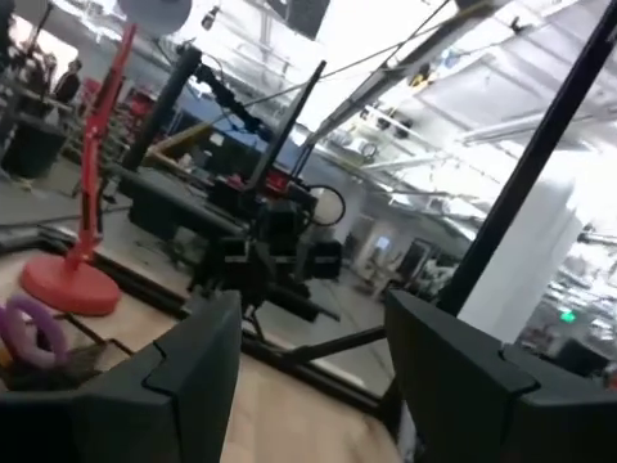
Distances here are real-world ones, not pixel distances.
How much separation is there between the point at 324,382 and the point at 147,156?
0.843 m

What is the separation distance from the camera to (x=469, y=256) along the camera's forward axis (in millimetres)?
798

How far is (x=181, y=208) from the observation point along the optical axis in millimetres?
1089

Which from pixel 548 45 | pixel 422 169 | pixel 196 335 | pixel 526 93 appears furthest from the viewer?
pixel 422 169

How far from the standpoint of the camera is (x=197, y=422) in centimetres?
6.6

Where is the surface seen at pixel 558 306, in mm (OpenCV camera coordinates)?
(2305, 699, 3998)

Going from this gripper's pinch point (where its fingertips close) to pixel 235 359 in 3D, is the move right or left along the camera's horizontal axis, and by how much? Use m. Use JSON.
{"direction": "left", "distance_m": 0.019}

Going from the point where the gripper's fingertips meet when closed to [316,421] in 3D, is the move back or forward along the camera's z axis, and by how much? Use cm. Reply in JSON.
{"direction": "forward", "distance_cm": 52.7}

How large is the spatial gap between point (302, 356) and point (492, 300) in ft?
11.581

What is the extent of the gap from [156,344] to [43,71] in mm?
4514

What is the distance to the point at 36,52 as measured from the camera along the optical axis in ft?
11.688

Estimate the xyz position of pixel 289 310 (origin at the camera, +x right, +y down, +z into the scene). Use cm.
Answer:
(-5.3, 21.7, 113.7)

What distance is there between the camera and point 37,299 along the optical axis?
21.10 inches

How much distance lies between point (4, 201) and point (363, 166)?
340.6 centimetres

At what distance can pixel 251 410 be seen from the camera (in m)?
0.565

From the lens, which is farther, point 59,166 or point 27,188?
point 59,166

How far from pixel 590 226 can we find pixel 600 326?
2.951 ft

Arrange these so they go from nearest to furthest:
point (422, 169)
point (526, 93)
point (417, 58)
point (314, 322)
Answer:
point (314, 322)
point (417, 58)
point (526, 93)
point (422, 169)

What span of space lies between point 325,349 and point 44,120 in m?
3.874

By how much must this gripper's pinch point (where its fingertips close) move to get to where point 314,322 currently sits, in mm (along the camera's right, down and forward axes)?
(12, 230, 1038)

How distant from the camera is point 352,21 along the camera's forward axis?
141.08 inches

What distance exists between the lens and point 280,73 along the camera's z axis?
4.260m

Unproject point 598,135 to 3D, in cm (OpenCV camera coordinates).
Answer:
(250.2, -82.9, 377.7)

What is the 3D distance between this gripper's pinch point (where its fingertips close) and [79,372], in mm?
310

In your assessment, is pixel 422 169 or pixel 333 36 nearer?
pixel 333 36

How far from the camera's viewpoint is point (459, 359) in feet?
0.238
